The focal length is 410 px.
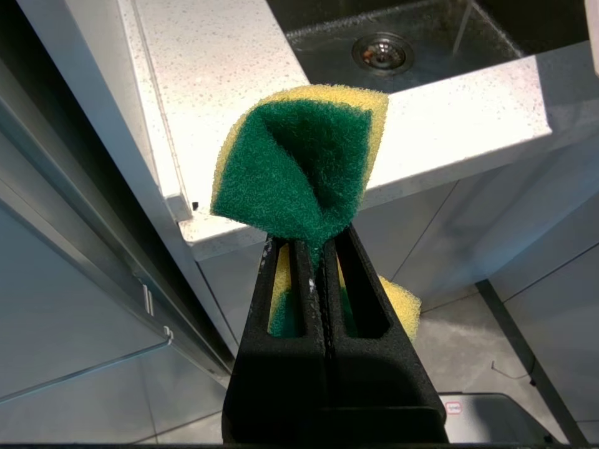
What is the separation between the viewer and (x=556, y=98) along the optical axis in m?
0.428

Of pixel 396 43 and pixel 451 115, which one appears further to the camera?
pixel 396 43

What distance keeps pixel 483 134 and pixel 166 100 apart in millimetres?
312

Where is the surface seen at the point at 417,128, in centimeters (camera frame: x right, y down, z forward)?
(11.3, -9.2, 40.0)

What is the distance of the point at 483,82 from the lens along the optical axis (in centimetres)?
43.4

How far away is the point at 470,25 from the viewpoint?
84.0 centimetres

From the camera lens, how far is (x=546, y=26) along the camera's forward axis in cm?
74.1

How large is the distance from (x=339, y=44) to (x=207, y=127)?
20.39 inches

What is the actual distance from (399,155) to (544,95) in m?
0.177

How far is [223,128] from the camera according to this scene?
38.9 centimetres

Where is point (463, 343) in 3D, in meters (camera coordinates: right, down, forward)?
(0.463, 0.339, 1.179)

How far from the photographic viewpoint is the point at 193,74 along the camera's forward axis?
421mm

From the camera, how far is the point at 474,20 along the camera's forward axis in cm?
84.7

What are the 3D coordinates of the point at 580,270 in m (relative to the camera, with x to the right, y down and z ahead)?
(0.565, 0.094, 0.849)

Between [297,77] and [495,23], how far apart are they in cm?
61.1

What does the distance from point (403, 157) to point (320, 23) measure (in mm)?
547

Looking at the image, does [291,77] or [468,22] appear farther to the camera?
[468,22]

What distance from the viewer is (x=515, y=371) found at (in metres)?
1.148

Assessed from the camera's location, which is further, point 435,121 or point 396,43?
point 396,43

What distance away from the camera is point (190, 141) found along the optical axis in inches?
15.01

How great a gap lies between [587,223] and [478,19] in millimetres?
452
